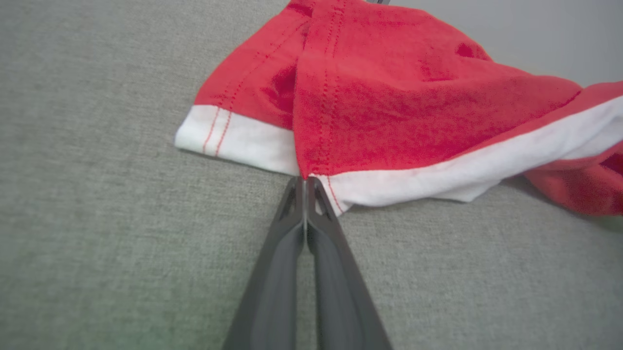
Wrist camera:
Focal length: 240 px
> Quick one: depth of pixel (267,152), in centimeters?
11.1 centimeters
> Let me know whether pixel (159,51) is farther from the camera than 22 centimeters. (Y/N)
N
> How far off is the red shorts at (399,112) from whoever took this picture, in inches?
4.5 inches
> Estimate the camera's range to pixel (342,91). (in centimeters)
11.0 centimeters
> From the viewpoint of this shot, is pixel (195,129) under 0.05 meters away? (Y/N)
N
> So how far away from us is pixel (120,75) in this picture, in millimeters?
119 millimeters
